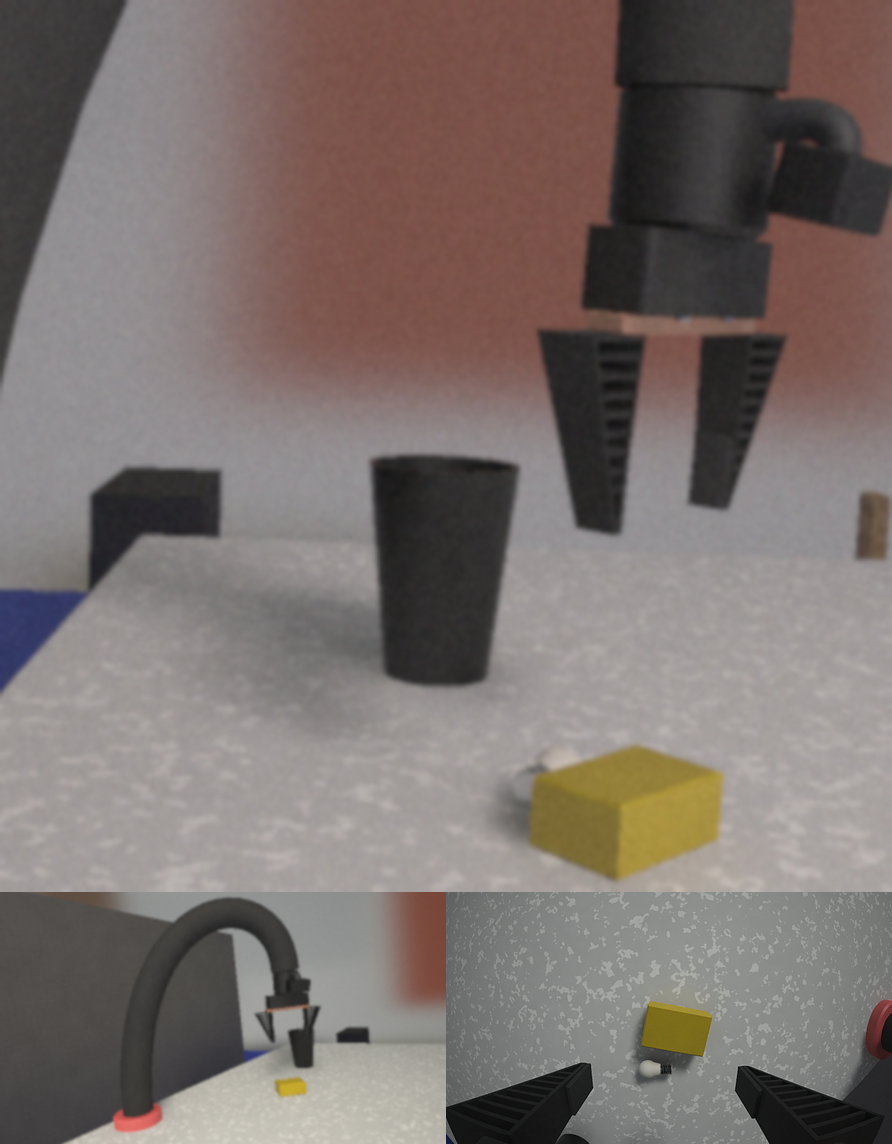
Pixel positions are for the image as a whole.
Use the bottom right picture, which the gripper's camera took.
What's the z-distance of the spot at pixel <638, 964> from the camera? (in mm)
Its depth is about 209 millimetres.
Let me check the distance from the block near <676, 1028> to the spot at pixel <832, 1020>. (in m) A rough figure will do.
Looks like 0.20 metres.
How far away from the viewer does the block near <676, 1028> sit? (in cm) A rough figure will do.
Somewhere near 19 centimetres.
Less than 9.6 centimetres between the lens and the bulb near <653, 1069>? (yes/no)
No
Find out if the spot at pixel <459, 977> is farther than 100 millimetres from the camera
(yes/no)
Yes
